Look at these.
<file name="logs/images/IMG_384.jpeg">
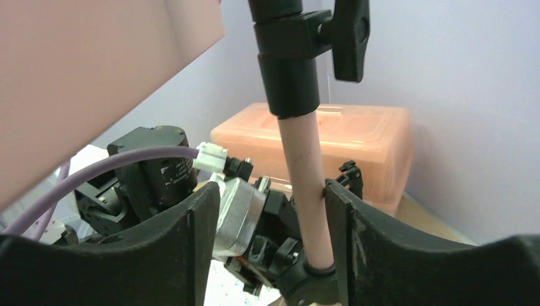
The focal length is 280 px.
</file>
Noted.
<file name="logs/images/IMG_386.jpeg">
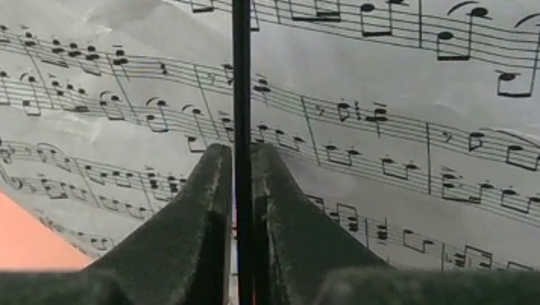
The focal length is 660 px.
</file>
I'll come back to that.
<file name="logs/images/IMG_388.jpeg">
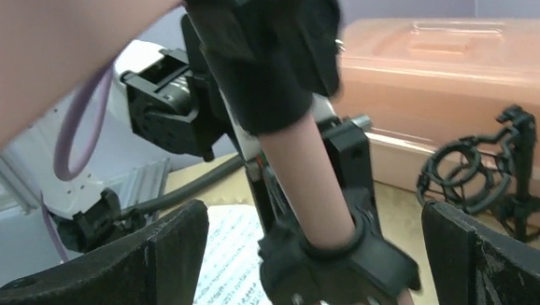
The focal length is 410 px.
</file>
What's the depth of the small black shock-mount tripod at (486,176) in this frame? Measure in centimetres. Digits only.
37.5
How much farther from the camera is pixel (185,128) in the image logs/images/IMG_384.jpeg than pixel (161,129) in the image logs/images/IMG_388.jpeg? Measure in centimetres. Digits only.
49.2
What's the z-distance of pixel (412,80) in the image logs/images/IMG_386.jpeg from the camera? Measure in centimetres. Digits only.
12.7
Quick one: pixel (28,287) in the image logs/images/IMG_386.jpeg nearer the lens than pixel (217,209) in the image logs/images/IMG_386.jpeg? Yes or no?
yes
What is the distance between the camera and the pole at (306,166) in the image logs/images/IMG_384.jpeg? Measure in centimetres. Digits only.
15.3
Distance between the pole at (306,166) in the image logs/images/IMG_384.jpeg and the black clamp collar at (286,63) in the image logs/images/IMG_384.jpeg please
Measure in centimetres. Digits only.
5.5
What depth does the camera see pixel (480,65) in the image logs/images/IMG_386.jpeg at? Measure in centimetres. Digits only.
11.9
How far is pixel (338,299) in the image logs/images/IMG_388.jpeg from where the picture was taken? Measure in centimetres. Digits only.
15.3
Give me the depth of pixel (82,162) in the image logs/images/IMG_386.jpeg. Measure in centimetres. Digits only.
18.2
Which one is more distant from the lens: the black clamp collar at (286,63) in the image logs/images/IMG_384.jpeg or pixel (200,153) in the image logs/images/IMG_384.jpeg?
pixel (200,153) in the image logs/images/IMG_384.jpeg
